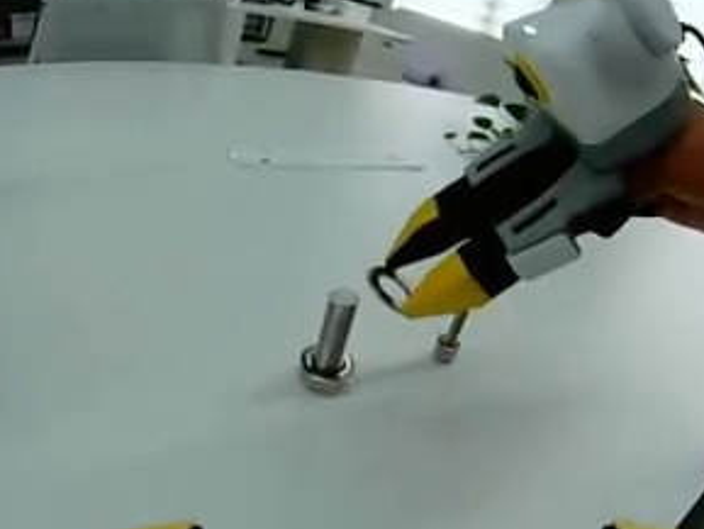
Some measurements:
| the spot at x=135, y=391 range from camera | 29 cm |
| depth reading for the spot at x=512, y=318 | 48 cm |
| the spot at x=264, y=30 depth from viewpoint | 342 cm |
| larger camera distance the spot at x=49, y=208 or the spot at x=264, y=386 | the spot at x=49, y=208 |
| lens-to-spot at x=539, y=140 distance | 27 cm |
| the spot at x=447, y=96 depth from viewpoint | 149 cm |
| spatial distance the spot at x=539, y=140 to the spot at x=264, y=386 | 23 cm |
